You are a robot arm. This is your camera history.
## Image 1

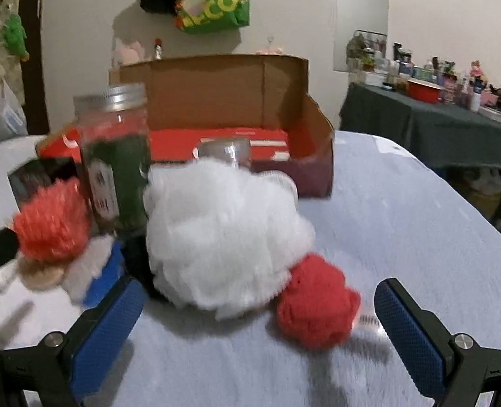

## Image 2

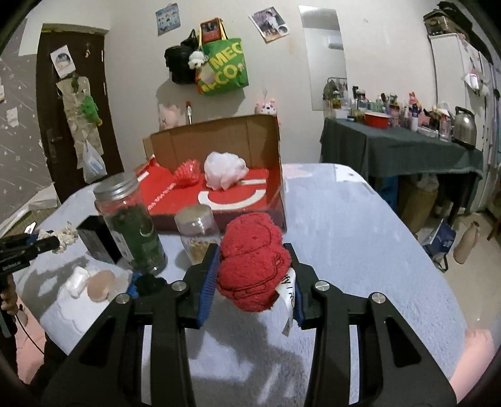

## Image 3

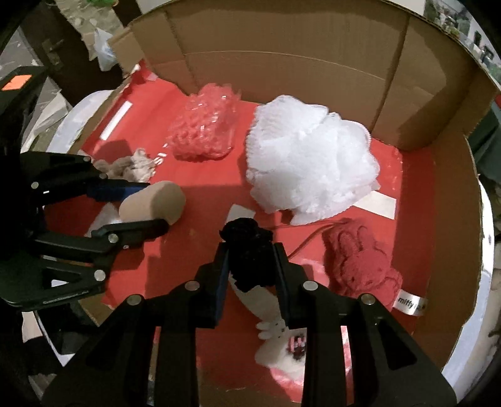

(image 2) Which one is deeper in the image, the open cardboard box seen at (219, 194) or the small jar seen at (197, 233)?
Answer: the open cardboard box
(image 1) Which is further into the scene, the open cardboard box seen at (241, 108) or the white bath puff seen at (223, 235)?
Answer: the open cardboard box
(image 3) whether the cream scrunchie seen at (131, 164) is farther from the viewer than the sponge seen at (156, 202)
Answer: yes
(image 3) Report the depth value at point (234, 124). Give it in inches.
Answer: about 6.3 inches
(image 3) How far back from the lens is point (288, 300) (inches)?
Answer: about 2.7 inches
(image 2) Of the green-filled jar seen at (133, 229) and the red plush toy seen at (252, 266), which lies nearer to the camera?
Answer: the red plush toy
